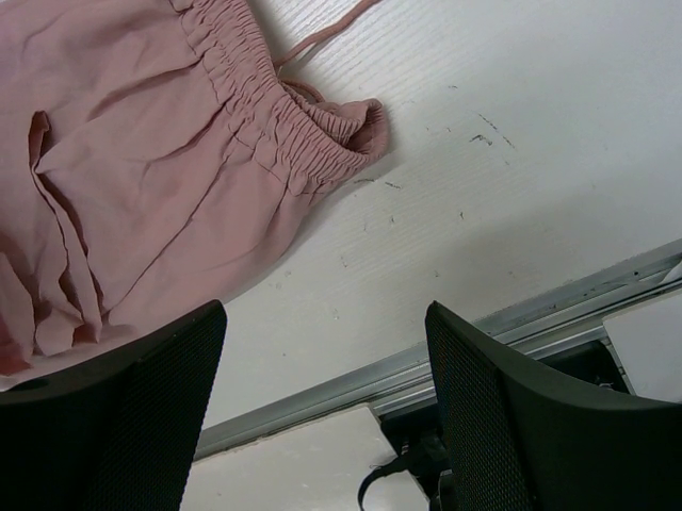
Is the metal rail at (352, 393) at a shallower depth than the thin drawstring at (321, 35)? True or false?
False
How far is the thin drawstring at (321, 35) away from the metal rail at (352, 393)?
About 29.9 cm, straight-line.
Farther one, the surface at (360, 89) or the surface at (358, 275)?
My answer is the surface at (358, 275).
